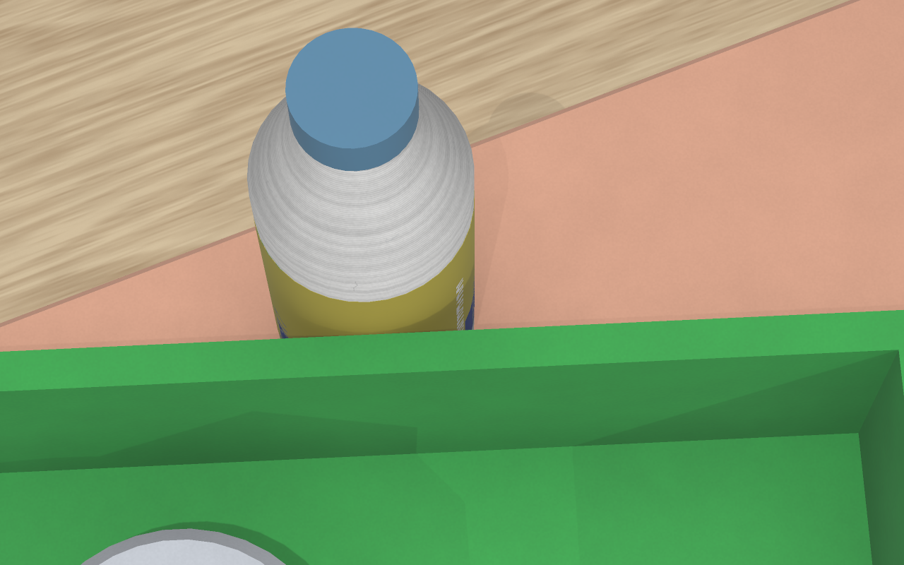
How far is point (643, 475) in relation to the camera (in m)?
0.710

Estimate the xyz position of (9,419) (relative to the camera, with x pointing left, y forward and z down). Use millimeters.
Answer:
(115, 666, 36)

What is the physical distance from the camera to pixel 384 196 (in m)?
0.595

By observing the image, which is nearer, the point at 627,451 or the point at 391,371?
the point at 391,371

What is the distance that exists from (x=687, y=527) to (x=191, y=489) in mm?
138

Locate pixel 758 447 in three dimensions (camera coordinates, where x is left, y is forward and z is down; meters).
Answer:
(-0.085, 0.712, 0.046)

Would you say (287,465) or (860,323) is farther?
(287,465)

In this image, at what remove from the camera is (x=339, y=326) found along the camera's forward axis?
647 millimetres

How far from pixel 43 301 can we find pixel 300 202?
37.02 inches

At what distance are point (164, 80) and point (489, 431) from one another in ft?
2.978

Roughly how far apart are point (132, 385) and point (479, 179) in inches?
5.70

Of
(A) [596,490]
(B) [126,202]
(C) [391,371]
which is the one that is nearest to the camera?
(C) [391,371]

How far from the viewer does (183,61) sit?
5.159 feet

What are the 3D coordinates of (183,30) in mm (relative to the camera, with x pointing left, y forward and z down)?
(166, 1580, -156)

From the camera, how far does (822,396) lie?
0.680 meters

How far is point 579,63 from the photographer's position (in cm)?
157.0

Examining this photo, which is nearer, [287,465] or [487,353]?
[487,353]

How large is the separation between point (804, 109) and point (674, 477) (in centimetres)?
12.1

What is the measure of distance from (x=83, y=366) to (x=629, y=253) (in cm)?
17.3

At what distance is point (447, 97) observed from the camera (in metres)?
1.563

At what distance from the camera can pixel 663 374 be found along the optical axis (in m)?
0.656

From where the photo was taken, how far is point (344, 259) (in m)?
0.609

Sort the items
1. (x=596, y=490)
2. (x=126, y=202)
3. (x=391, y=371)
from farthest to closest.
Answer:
(x=126, y=202)
(x=596, y=490)
(x=391, y=371)
